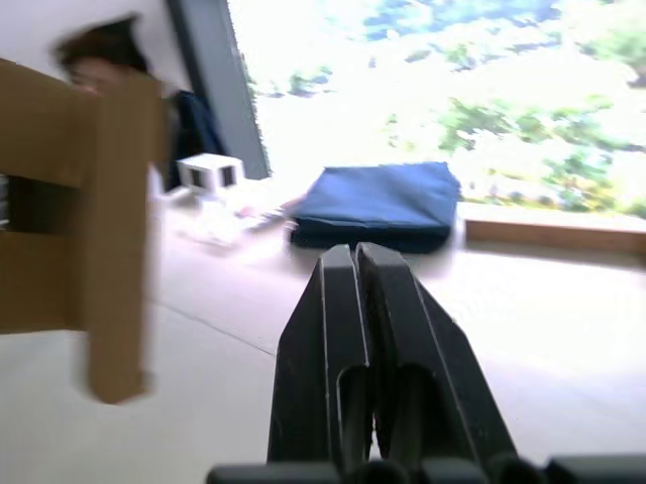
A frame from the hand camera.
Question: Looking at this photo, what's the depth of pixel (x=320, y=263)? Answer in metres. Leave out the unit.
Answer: 0.083

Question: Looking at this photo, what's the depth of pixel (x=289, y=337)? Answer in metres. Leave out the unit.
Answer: 0.067

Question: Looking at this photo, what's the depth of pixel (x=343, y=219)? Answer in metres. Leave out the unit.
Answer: 0.522

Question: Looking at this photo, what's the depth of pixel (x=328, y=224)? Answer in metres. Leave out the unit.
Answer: 0.526

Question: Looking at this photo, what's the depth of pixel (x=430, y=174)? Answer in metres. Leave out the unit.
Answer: 0.567

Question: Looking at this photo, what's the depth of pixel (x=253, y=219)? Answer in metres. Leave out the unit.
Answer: 0.642

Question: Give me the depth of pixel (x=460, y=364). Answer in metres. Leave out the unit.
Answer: 0.064

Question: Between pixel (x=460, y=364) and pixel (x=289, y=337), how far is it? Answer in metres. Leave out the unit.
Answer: 0.029

